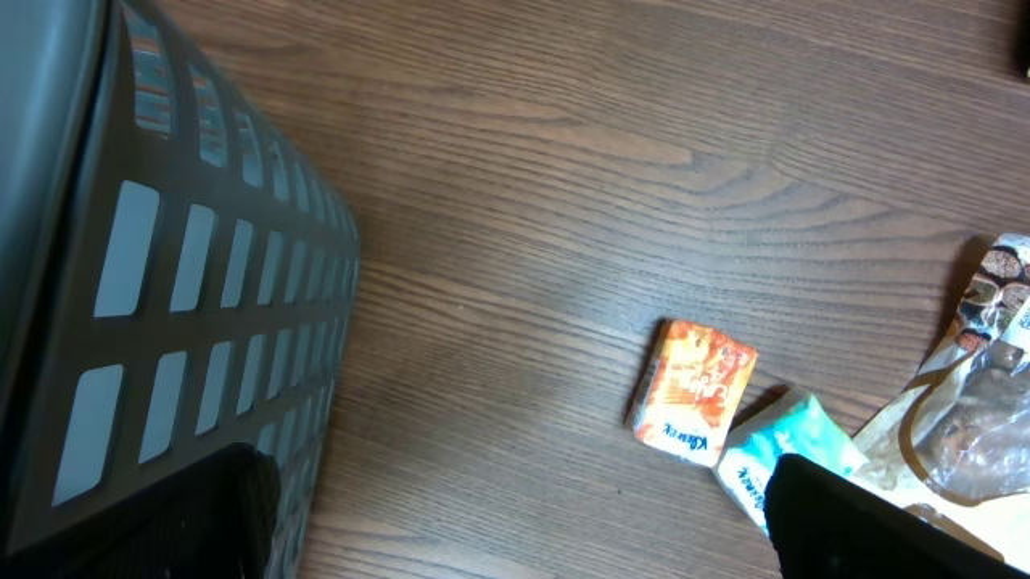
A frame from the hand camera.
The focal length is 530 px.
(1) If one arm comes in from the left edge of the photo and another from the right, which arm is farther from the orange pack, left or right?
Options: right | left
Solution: left
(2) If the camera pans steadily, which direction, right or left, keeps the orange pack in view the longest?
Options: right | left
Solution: right
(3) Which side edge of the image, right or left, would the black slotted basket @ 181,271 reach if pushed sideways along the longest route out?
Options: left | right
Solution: right
